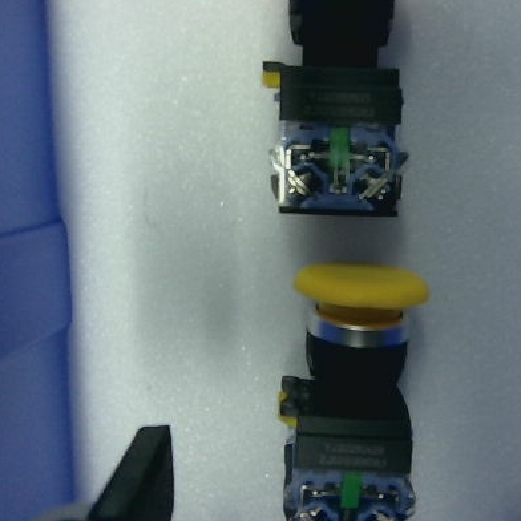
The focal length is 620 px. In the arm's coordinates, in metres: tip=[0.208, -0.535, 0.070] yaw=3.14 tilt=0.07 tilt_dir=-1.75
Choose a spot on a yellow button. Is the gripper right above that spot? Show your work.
Yellow button: pixel (331, 283)
Spot straight below the gripper: (364, 427)
Gap right in the picture ≈ -0.008 m
Gap up in the picture ≈ 0.038 m
Picture right, in the arm's axes = (cos(yaw), sin(yaw)) = (cos(3.14), sin(3.14)) = (-1.000, 0.002)
Picture up, in the arm's axes = (-sin(yaw), cos(yaw)) = (-0.002, -1.000)
Move = gap right × picture right + gap up × picture up = -0.008 × (-1.000, 0.002) + 0.038 × (-0.002, -1.000) = (0.008, -0.038) m
Goal = tip + move = (0.208, -0.535) + (0.008, -0.038) = (0.216, -0.573) m
Length of the move = √(0.008² + (-0.038)²) = 0.039 m
Lined up (within 0.02 m)? 0.039 ≥ 0.02, so no
